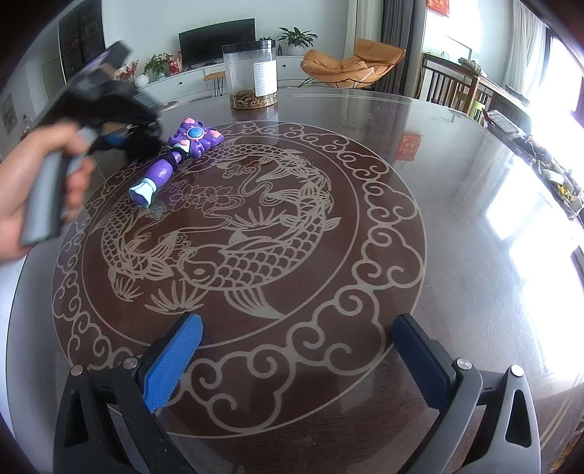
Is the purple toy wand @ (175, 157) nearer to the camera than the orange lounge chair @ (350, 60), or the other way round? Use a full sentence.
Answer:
Checking the orange lounge chair @ (350, 60) against the purple toy wand @ (175, 157), the one with less depth is the purple toy wand.
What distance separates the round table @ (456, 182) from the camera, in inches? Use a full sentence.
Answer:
From where the picture was taken, the round table @ (456, 182) is about 7.9 in away.
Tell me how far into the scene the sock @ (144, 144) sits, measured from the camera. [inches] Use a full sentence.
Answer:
The z-distance from the camera to the sock @ (144, 144) is 8.2 in.
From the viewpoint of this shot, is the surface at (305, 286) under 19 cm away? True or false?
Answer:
True
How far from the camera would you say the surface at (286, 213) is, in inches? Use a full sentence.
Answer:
Relative to the camera, the surface at (286, 213) sits at a depth of 6.5 in.
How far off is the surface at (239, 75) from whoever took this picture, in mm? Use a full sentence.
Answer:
The distance from the camera to the surface at (239, 75) is 266 mm.
